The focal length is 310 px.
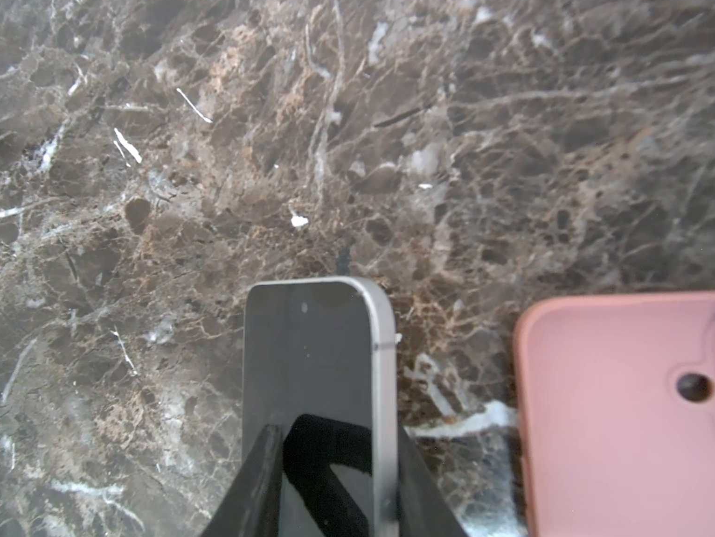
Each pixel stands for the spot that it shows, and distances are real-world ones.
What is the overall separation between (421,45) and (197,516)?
19.7cm

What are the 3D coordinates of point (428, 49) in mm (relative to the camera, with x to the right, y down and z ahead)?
(26, -76, 118)

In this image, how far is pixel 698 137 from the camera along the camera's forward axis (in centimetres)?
9.9

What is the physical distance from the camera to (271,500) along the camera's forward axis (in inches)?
3.09

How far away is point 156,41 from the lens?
0.488ft

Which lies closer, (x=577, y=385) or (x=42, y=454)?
(x=577, y=385)

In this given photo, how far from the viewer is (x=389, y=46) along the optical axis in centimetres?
12.2

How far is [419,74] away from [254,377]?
11.9 centimetres

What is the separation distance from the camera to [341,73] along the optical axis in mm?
125

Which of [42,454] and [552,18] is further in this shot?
[42,454]

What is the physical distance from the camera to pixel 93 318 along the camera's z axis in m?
0.15

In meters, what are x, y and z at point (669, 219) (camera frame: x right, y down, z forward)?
(0.090, -0.013, 0.099)

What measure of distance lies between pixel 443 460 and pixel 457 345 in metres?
0.04

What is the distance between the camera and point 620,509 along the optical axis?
9.5 centimetres

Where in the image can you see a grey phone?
(308, 353)

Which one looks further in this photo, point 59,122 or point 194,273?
point 59,122

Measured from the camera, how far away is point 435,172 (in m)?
0.12

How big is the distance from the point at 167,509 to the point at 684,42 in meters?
0.24
